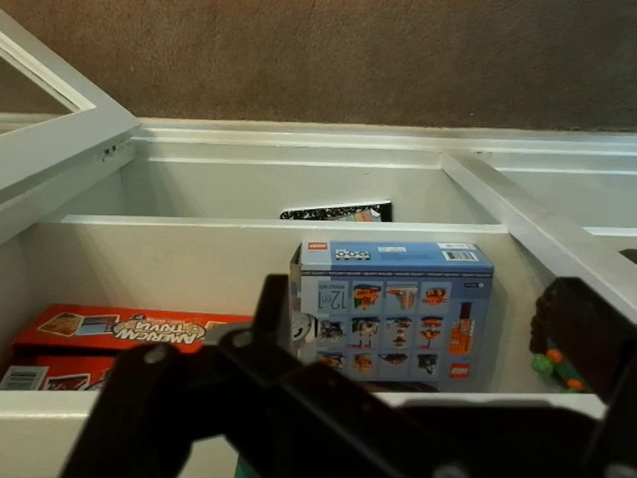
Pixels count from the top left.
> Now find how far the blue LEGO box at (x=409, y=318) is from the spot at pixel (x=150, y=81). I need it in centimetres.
Around 63.8 cm.
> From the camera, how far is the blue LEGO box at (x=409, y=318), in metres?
Around 0.483 m.
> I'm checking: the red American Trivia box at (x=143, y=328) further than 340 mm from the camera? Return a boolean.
True
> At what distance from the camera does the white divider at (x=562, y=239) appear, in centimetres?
Around 42.0 cm.
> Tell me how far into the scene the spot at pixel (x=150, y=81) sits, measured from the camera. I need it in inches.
Around 33.5 in.
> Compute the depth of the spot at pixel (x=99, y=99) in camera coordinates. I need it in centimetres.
Around 72.1 cm.
